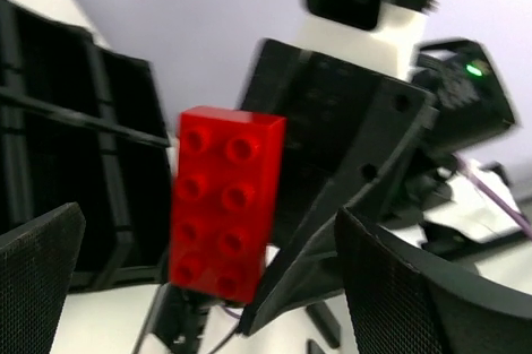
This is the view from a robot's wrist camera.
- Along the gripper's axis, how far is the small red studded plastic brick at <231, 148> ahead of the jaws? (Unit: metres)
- 0.012 m
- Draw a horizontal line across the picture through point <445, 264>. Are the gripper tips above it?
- yes
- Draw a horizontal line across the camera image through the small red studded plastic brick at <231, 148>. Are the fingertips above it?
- no
